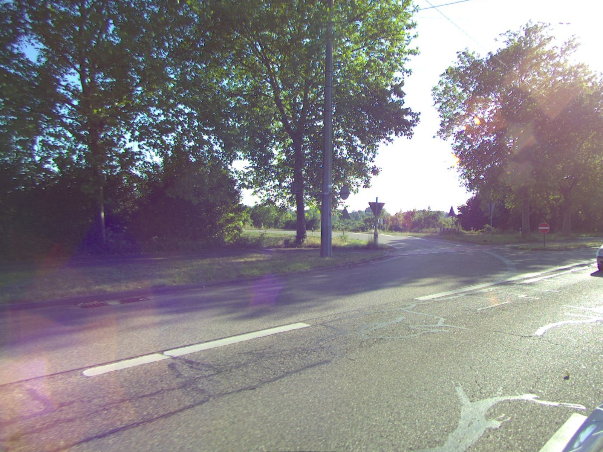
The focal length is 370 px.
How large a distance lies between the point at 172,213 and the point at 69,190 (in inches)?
276

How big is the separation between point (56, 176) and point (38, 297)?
10046 mm

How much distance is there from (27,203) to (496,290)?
15617mm

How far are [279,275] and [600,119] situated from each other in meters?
30.3

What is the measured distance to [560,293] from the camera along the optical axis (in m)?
7.87

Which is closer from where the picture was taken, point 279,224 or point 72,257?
point 72,257

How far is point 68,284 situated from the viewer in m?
8.20

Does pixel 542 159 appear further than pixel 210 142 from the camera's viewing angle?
Yes

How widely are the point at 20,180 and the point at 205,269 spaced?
8.36m

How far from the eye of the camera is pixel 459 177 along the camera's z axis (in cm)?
3882

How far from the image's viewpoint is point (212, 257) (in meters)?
14.9

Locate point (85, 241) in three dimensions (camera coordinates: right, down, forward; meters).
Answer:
(-8.59, 0.60, 15.07)

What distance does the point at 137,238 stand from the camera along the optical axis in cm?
1945

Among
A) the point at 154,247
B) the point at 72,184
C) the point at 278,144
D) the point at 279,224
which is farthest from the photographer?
the point at 279,224

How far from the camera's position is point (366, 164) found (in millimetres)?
23076

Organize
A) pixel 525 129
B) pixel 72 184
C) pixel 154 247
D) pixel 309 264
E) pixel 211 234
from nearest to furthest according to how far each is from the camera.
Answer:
1. pixel 309 264
2. pixel 72 184
3. pixel 154 247
4. pixel 211 234
5. pixel 525 129

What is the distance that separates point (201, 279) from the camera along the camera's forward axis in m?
9.36

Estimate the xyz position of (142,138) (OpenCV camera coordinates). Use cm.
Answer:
(-562, -300, 1331)

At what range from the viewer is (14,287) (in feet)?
25.1

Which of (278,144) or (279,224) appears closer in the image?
(278,144)

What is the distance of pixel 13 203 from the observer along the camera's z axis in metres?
13.7

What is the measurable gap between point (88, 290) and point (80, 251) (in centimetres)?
858

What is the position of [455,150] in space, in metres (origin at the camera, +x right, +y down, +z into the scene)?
(14.49, -6.82, 34.86)
